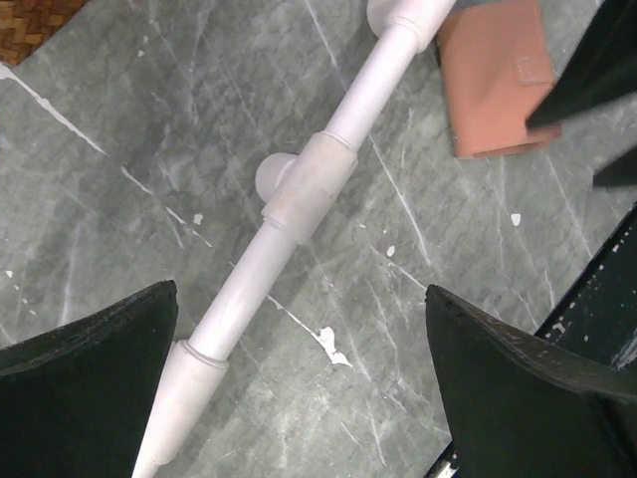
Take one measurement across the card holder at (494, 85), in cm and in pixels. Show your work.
True span ≈ 7.6 cm
Edges: (444, 87), (552, 70)
Apparent span = √((552 − 444)² + (87 − 70)²) = 109 px
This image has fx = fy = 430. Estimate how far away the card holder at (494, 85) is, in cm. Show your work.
Depth = focal length × true span / apparent span = 430 × 7.6 / 109 = 30.0 cm
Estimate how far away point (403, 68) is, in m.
0.27
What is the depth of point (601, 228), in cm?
35.1
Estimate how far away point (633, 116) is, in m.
0.36
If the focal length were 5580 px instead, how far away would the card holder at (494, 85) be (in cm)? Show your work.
Depth = focal length × true span / apparent span = 5580 × 7.6 / 109 = 389.1 cm
